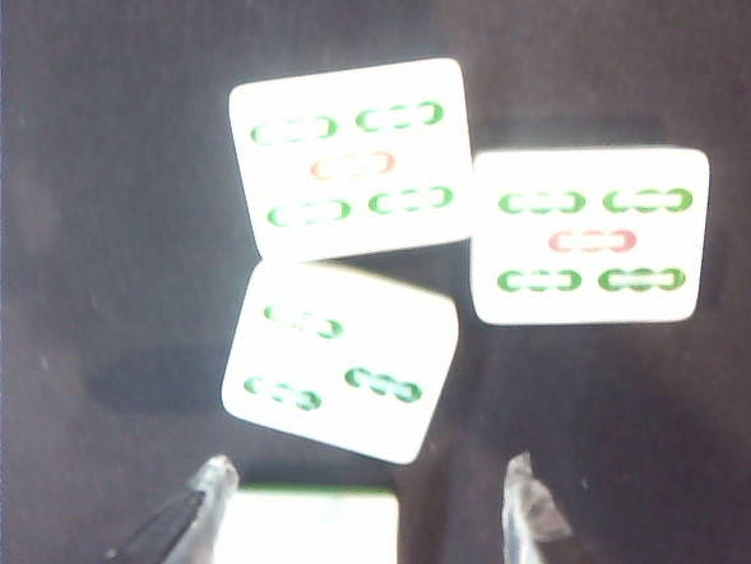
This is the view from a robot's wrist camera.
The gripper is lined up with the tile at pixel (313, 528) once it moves 1.8 cm left and 5.4 cm down.
